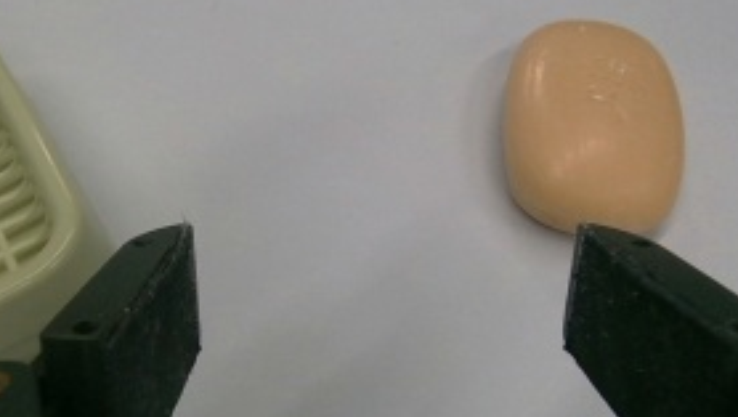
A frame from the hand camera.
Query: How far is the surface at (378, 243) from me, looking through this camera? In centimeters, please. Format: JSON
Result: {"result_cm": 18.6}
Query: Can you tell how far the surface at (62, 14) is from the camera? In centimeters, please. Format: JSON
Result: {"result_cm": 24.2}
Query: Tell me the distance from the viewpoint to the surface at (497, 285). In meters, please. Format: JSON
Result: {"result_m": 0.180}
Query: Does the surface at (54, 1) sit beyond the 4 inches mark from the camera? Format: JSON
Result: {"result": true}
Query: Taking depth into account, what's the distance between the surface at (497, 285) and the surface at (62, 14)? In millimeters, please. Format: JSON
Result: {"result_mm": 213}
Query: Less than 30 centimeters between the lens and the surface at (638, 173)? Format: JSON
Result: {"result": true}
